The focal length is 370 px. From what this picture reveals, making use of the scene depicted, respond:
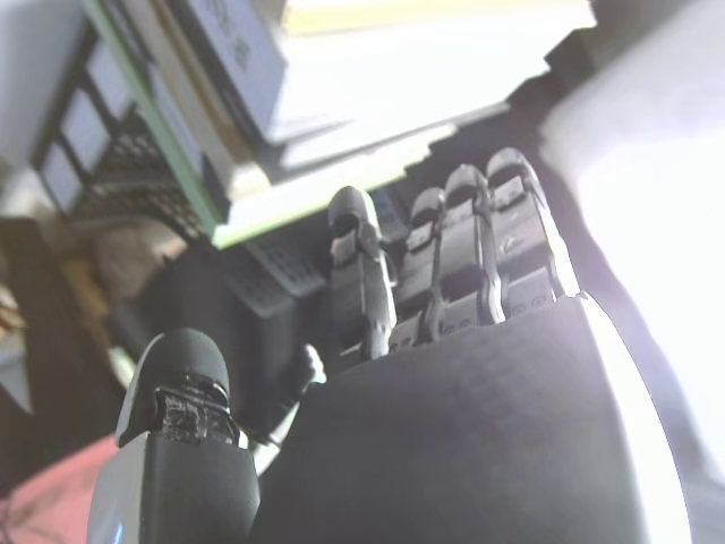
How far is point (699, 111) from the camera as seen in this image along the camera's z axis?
525mm

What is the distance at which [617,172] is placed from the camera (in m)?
0.661

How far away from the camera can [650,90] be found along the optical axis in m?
0.556

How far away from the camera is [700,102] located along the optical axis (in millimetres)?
518

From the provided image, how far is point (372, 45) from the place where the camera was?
0.121 m

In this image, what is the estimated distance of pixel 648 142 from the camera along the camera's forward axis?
0.597 metres

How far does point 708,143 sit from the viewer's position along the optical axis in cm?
53.8
